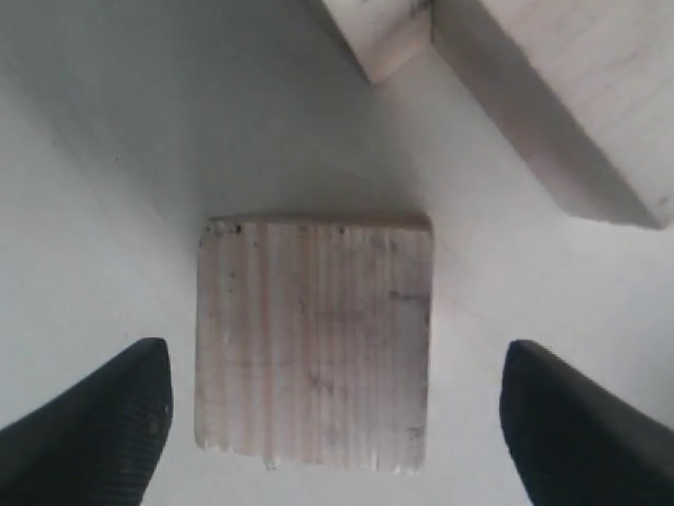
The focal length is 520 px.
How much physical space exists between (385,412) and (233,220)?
5.1 centimetres

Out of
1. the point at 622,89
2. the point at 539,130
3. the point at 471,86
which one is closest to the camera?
the point at 622,89

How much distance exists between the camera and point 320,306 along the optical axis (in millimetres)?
105

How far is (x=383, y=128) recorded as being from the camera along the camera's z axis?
0.488 ft

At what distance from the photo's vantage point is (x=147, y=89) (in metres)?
0.16

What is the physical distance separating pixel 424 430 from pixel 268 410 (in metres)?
0.03

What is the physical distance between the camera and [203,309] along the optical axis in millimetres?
109

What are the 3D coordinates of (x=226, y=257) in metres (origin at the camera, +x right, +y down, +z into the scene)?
(-0.023, 0.005, 0.108)

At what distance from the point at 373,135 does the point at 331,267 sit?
58 mm

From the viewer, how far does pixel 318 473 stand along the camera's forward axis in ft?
0.53

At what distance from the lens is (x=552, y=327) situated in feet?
0.47

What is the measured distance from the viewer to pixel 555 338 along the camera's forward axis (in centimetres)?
14.4

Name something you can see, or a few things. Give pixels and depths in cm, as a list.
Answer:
- largest cube [569, 94]: 8.3 cm
- mid-sized cube [314, 343]: 10.6 cm
- smaller cube [380, 32]: 10.7 cm

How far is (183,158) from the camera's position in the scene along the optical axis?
0.16 m

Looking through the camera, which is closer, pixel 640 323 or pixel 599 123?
pixel 599 123

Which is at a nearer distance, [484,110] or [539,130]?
[539,130]

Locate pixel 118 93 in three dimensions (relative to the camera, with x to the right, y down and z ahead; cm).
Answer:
(-6.8, -4.3, 16.3)

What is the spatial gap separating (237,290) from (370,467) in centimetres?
4.5
